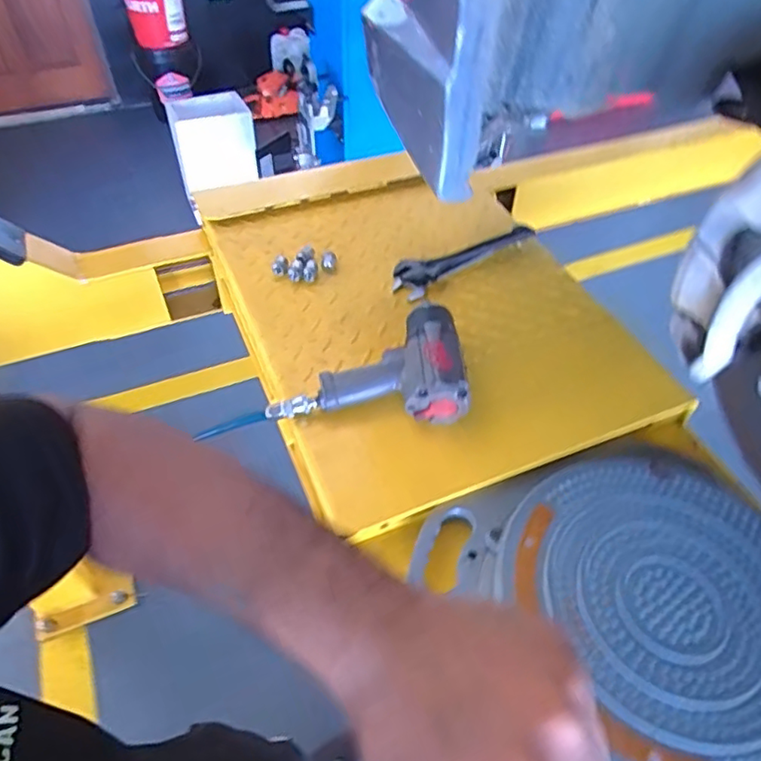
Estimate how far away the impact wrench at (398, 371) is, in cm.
73.1
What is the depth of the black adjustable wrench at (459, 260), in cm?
91.3
